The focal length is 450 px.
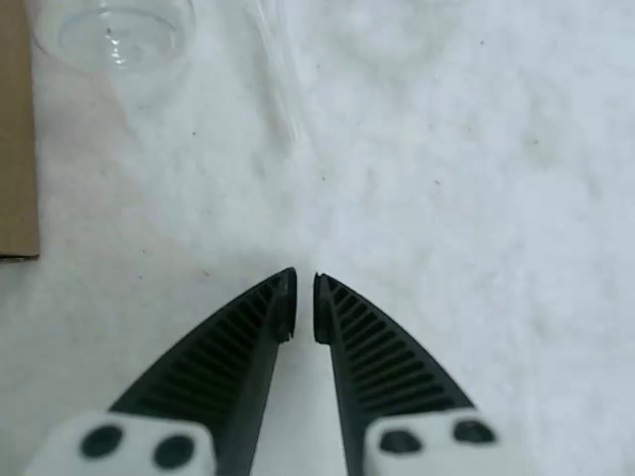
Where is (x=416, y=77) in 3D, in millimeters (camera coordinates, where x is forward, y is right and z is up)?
(212, 49, 73)

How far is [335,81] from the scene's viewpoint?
0.203 metres

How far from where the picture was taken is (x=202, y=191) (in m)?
0.186

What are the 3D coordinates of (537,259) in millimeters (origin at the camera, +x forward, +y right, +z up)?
(209, 104, -12)

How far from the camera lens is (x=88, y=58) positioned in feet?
0.589

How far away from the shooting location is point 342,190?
196 mm

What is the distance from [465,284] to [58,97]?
186 mm

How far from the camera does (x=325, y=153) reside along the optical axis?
0.197 metres

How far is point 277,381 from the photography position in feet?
0.590

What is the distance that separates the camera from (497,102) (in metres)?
0.216

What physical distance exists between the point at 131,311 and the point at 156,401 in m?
0.093

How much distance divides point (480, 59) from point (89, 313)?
0.206m

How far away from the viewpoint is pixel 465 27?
219 millimetres

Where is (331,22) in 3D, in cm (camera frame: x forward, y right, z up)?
(20.5, 0.9, 9.6)

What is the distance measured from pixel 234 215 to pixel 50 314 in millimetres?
77

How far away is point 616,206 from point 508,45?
0.094m

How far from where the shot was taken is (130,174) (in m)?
0.182
